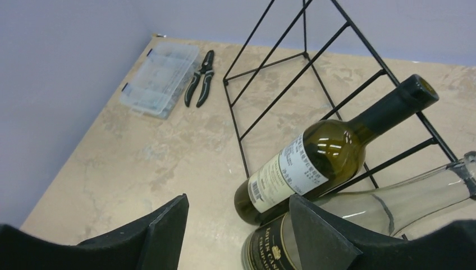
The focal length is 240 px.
L/R offset to the racked bottles at pixel <325, 152> = 9.1 cm to the right
the racked bottles at pixel <325, 152> distance from lens = 25.4 cm
